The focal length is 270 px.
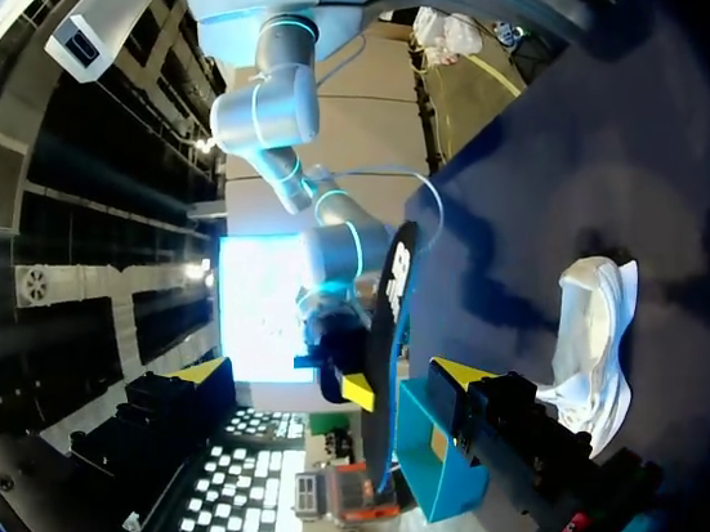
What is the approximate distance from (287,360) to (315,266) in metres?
1.49

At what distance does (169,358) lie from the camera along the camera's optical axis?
5.83 metres

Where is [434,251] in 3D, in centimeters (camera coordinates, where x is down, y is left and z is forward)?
(-4.5, -26.0, 85.9)

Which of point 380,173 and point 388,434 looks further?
point 380,173

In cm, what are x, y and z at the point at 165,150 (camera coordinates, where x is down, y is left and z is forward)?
(-285.3, 459.6, 505.1)

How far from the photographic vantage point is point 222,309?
5.555 ft

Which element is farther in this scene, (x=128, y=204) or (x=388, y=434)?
(x=128, y=204)

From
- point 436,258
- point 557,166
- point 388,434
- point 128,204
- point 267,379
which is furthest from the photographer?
point 128,204

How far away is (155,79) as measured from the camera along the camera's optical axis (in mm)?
3891

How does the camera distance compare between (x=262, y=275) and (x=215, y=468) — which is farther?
(x=215, y=468)

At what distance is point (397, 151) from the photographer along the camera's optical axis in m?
2.31

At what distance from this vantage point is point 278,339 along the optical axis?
1748mm

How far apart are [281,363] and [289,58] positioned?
175.9 centimetres

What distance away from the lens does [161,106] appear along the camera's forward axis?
4.44m

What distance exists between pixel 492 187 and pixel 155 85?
7183 mm

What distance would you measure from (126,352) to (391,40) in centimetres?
746.8

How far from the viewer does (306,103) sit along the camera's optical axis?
0.37 metres

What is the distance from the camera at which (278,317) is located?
176.4 centimetres

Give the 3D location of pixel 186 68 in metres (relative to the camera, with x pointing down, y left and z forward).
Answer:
(-5.297, 4.390, 4.786)

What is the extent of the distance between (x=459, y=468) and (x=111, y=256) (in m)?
6.24

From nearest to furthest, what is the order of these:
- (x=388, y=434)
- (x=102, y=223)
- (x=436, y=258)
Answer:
(x=388, y=434), (x=436, y=258), (x=102, y=223)

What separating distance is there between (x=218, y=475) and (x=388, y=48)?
9.76m

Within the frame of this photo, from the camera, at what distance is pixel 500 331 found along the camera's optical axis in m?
0.52
